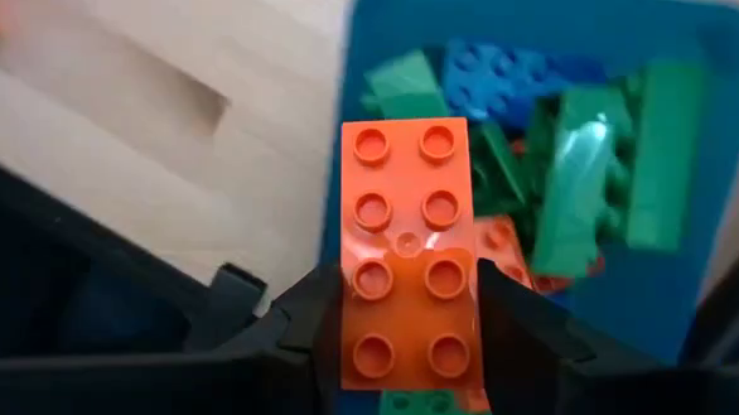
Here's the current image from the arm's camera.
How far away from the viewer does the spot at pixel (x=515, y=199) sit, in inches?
~5.9 inches.
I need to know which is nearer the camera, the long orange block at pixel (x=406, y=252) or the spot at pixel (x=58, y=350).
The long orange block at pixel (x=406, y=252).
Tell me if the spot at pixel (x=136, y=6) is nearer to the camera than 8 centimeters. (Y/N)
N.
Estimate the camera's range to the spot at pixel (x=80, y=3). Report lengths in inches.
~7.7 inches.
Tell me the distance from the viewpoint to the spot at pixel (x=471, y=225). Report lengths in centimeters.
~9.5 centimeters.
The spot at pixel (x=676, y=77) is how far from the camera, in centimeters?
~13.0 centimeters.
